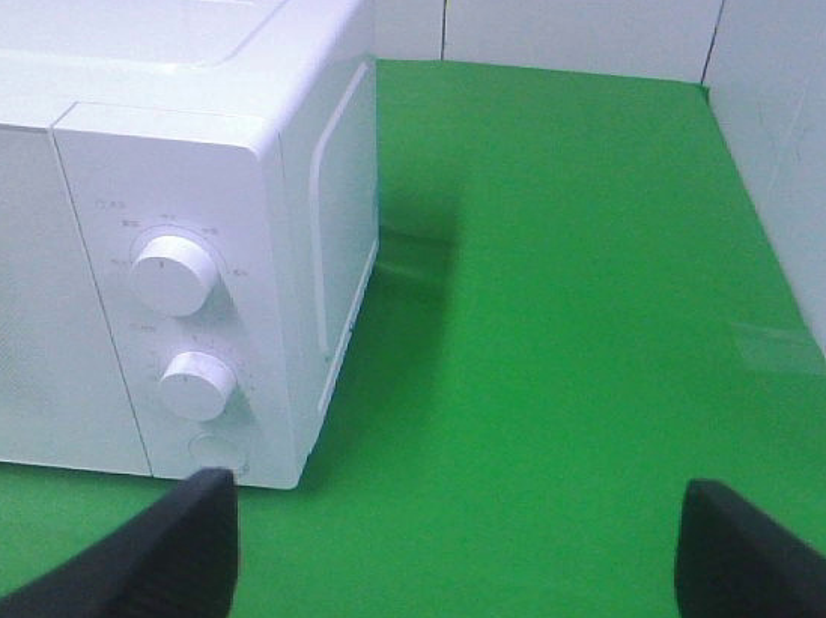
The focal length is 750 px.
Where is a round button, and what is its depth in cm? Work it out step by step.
Pixel: (173, 275)
Opposite edges: (152, 307), (195, 243)
Apparent size = √((195 − 152)² + (307 − 243)²) = 77 px
Actual size ≈ 3.8 cm
Depth = focal length × actual size ÷ apparent size = 750 × 3.8 ÷ 77 = 37.0 cm
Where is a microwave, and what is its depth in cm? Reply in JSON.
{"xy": [181, 143], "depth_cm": 32.5}
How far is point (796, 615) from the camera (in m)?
0.082
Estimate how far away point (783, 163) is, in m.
0.737
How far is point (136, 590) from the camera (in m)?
0.081
